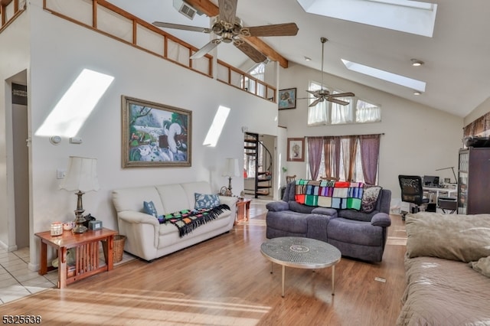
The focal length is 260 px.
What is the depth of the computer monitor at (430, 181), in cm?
611.7
